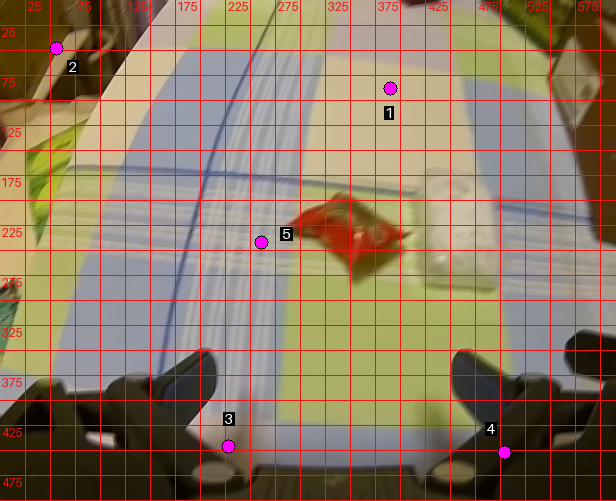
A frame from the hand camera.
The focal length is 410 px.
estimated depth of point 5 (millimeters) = 278
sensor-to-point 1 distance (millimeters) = 369
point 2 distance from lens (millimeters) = 942
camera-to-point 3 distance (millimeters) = 207
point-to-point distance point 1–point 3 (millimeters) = 333
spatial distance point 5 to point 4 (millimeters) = 230
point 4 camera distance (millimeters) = 62
